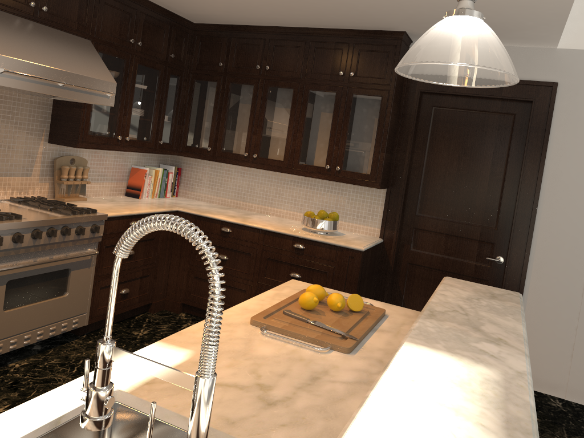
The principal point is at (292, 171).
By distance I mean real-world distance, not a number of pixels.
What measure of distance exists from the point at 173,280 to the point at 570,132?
342cm

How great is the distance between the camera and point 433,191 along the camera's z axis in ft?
13.9

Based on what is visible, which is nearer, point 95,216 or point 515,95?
point 95,216

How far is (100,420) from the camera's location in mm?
757

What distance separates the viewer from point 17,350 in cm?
329

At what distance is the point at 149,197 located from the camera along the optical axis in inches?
185

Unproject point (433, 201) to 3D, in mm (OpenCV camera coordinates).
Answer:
(1186, 249, 4232)

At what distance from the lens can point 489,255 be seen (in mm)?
4055

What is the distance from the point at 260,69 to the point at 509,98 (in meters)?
2.06

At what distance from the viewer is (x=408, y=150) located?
4222mm

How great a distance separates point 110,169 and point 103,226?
1.02 meters

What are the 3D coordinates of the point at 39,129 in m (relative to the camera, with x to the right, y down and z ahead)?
(-1.86, -0.31, 3.72)

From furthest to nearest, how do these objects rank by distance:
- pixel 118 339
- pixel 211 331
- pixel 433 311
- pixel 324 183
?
pixel 324 183 → pixel 118 339 → pixel 433 311 → pixel 211 331

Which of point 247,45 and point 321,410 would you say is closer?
point 321,410

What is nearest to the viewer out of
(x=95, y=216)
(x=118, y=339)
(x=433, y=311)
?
(x=433, y=311)

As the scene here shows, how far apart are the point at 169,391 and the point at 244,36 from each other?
3703 millimetres

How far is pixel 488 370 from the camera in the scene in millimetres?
1221

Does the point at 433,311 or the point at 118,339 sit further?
the point at 118,339

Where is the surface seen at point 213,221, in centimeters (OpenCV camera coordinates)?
(-67, 42, 427)

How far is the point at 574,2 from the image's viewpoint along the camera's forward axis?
3760mm

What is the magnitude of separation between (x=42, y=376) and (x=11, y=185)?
135 centimetres

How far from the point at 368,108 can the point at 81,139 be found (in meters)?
2.21

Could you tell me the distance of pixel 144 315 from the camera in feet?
13.9
